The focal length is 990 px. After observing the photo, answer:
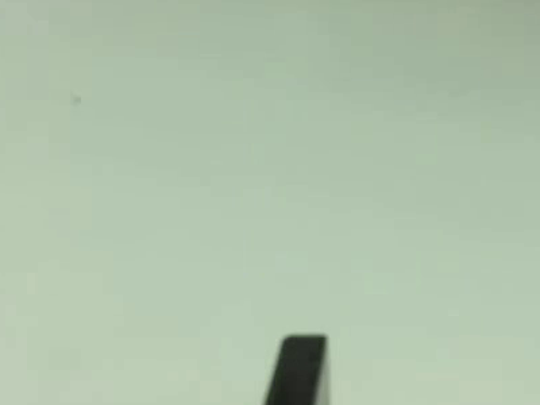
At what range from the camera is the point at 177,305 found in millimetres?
249

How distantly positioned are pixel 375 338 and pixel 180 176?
0.199 feet

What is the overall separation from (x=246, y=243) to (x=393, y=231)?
3.6cm

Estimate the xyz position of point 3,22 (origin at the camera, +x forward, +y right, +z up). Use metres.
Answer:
(0.241, -0.060, 0.041)

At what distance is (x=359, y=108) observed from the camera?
0.224 metres

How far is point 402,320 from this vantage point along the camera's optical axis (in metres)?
0.235

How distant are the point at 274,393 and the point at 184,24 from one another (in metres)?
0.117

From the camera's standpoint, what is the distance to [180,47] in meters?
0.231

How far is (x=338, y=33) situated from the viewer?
0.221 metres

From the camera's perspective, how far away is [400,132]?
223mm

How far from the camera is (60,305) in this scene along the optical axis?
0.842 feet

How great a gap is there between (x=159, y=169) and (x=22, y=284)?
49 mm

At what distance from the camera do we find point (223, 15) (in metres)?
0.226

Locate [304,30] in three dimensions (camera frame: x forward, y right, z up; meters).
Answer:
(0.223, 0.008, 0.038)

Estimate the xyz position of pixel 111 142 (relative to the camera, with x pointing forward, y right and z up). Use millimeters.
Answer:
(241, -37, 14)

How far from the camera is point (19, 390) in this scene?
0.874ft

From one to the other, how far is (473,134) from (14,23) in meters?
0.109

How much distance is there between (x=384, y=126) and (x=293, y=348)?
8.8 centimetres
